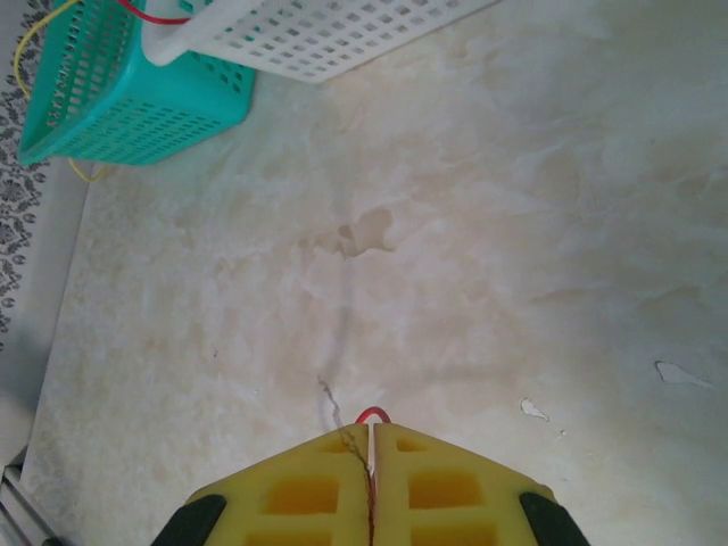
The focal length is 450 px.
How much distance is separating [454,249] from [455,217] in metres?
0.016

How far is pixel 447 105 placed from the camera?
9.36 inches

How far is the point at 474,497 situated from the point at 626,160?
0.160 m

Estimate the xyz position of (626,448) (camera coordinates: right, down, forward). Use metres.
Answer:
(0.092, 0.060, 0.156)

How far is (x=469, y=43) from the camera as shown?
237 mm

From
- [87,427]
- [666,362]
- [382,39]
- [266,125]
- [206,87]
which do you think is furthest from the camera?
[87,427]

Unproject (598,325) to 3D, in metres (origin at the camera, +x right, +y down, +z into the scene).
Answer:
(0.090, 0.018, 0.170)

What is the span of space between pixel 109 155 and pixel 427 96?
327 millimetres

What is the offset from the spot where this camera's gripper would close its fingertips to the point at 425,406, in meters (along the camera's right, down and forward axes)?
(0.028, 0.025, 0.117)

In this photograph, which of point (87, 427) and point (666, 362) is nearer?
point (666, 362)

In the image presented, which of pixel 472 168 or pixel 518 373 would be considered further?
pixel 472 168

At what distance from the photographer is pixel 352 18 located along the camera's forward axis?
0.229 meters

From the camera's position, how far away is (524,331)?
187 millimetres

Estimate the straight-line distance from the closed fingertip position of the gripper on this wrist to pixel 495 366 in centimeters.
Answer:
11.4

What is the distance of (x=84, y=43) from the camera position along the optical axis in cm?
46.1

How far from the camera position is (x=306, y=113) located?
318 millimetres

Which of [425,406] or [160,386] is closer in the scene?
[425,406]

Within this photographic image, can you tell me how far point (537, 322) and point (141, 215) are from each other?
0.427m

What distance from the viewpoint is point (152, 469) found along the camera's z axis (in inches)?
13.95

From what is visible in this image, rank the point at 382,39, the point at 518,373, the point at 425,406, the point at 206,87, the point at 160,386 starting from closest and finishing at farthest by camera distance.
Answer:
the point at 518,373 < the point at 425,406 < the point at 382,39 < the point at 206,87 < the point at 160,386

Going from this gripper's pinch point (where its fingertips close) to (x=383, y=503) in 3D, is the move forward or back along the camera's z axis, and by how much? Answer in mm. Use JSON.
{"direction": "back", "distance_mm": 31}

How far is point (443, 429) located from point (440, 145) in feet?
0.468

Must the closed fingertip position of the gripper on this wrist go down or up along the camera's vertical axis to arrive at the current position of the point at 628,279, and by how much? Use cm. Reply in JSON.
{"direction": "up", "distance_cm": 3.5}

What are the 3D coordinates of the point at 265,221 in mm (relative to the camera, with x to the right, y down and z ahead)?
(-71, -41, 324)

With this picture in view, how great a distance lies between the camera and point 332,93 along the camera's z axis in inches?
11.94

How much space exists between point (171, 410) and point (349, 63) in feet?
0.950

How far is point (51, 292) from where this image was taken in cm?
63.8
